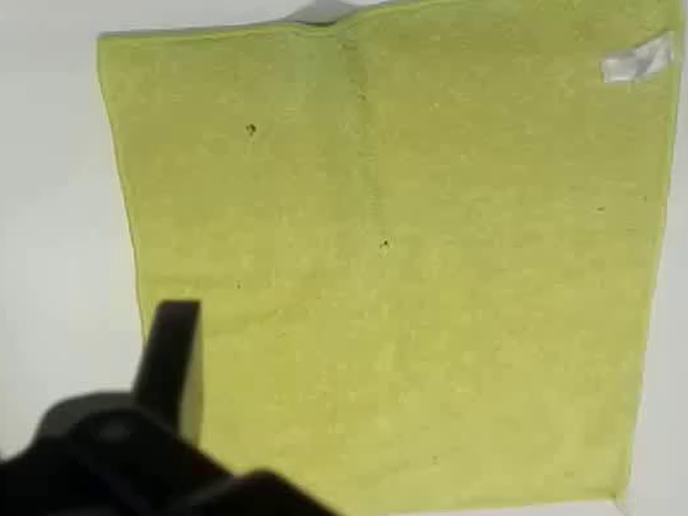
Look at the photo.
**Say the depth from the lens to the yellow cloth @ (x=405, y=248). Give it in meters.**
Approximately 0.56 m.

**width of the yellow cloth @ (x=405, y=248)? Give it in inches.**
Approximately 12 in.

